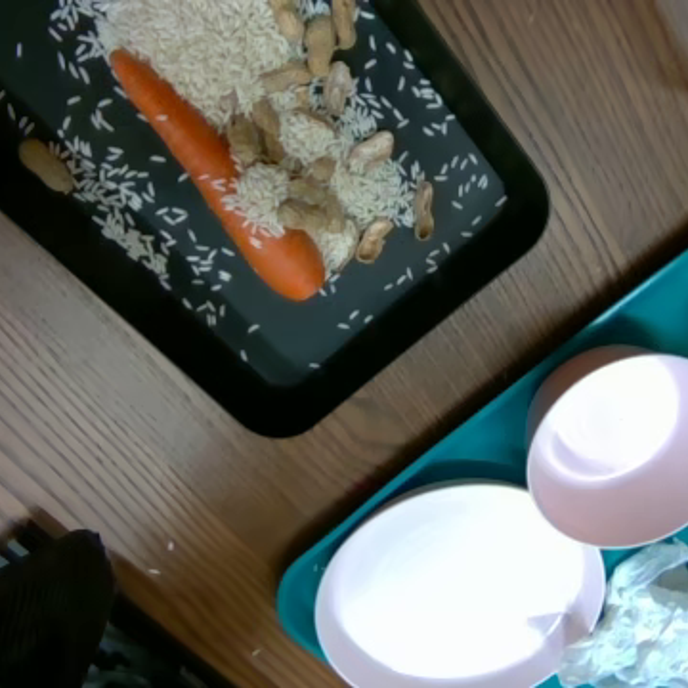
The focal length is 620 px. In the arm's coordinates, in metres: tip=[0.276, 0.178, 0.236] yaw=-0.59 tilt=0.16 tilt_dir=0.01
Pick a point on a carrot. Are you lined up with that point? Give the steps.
Carrot: pixel (283, 258)
Going straight down, the gripper lands at: (343, 246)
Offset right in the image ≈ -0.029 m
Offset up in the image ≈ -0.001 m
Image right, in the arm's axes = (cos(yaw), sin(yaw)) = (cos(-0.59), sin(-0.59)) = (0.831, -0.556)
Image up, in the arm's axes = (-sin(yaw), cos(yaw)) = (0.556, 0.831)
Move = offset right · image right + offset up · image up = -0.029 · (0.831, -0.556) + (-0.001) · (0.556, 0.831) = (-0.025, 0.015) m
Goal = tip + move = (0.276, 0.178) + (-0.025, 0.015) = (0.251, 0.193) m
Length of the move = √((-0.025)² + 0.015²) = 0.029 m
Lined up (within 0.02 m)? 0.029 ≥ 0.02, so no
